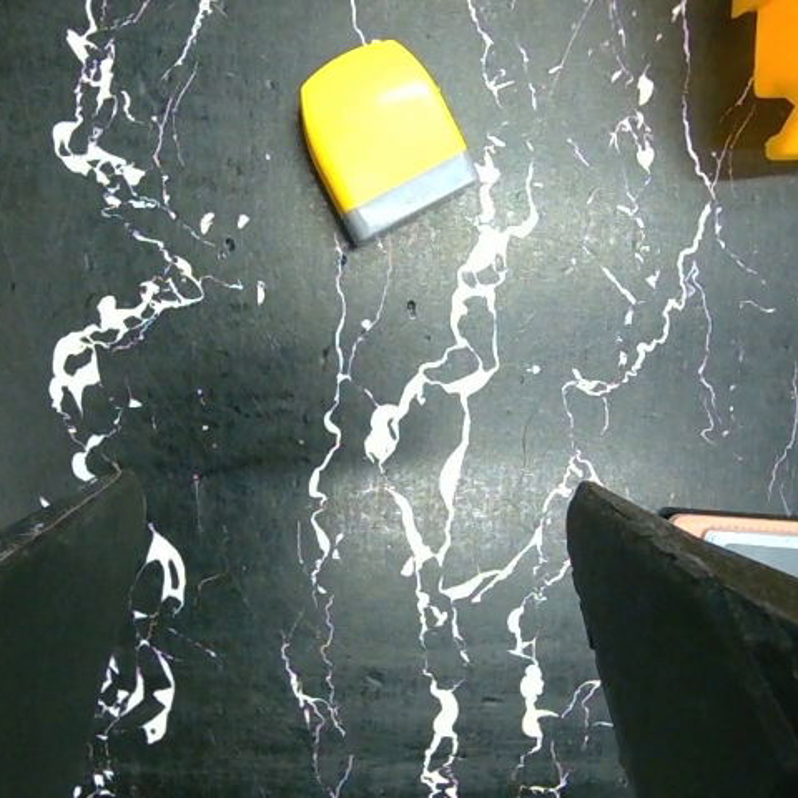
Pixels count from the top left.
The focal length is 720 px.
Input: How much lateral travel brings the tool tip in line with the yellow block? Answer in a sentence.
Output: The side offset from the fingertips to the yellow block works out to 10 millimeters right.
Input: Estimate depth: the yellow block. Answer in a sentence.
Output: The yellow block lies at roughly 217 millimeters from the camera.
